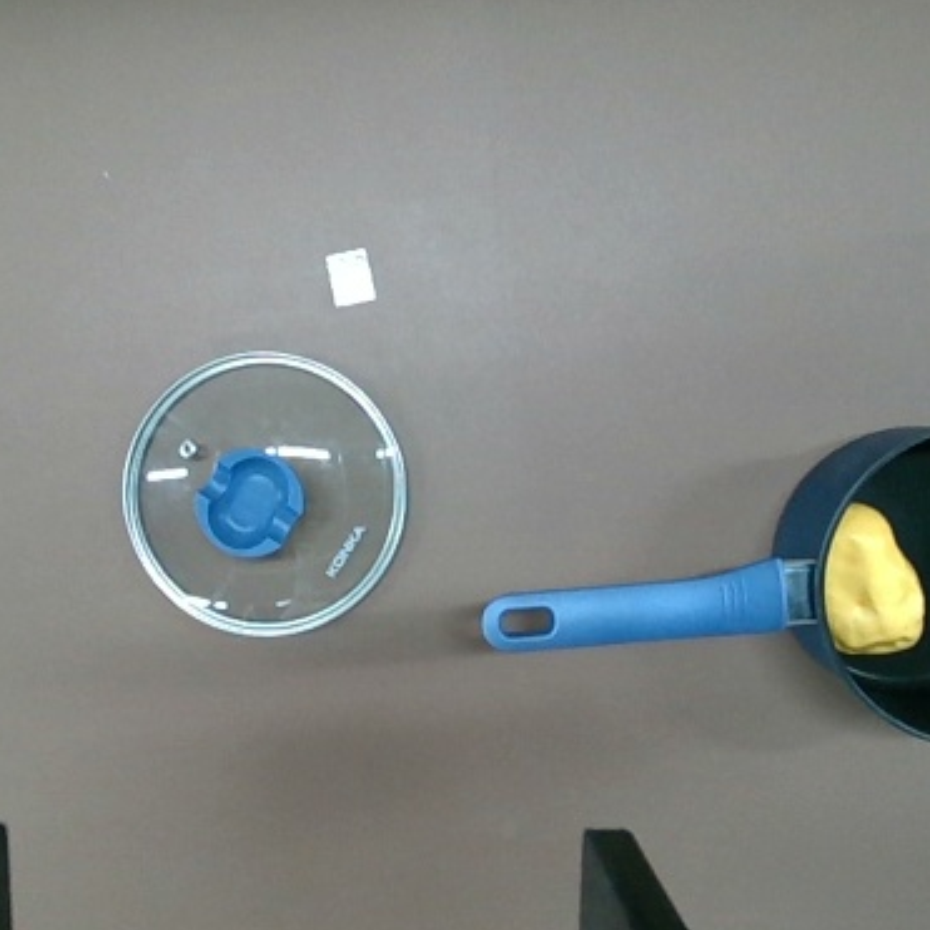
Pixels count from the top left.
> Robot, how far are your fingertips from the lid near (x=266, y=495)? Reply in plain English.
That's about 15.2 in.
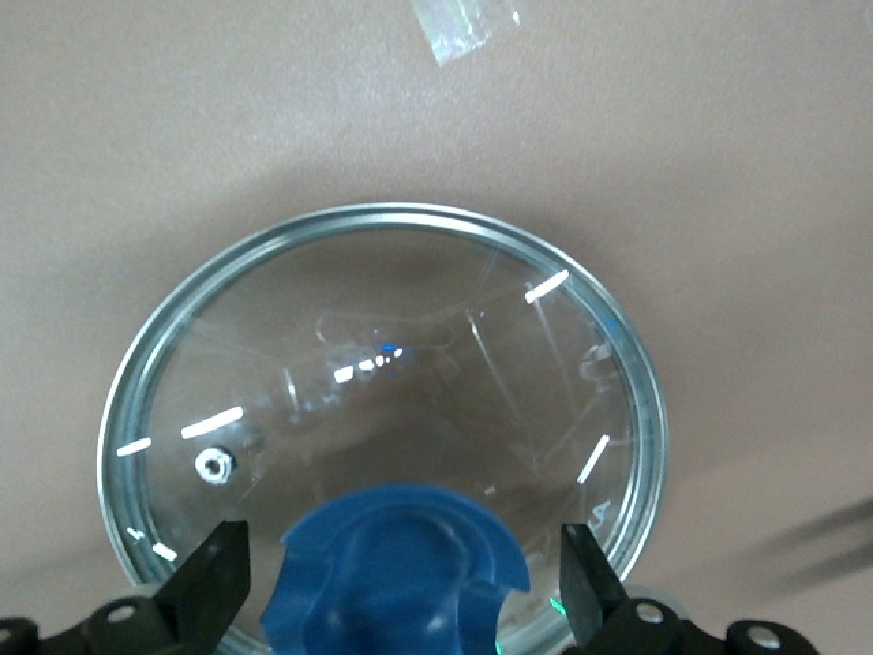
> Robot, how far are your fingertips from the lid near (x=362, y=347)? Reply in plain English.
That's about 2.4 in.
